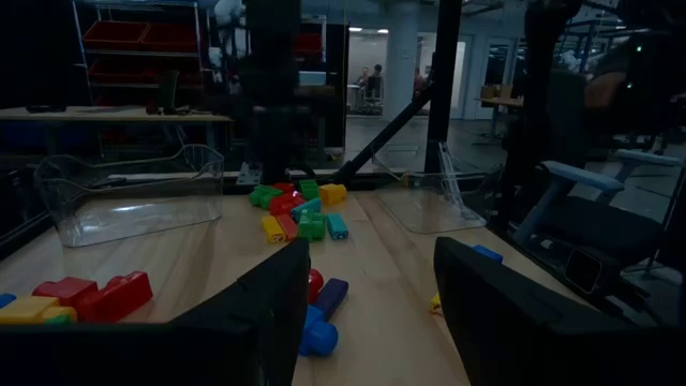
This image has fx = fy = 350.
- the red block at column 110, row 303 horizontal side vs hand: Left
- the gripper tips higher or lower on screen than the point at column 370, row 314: Higher
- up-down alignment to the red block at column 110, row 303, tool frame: Down by 6.5 inches
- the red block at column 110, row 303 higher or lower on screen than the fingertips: Lower
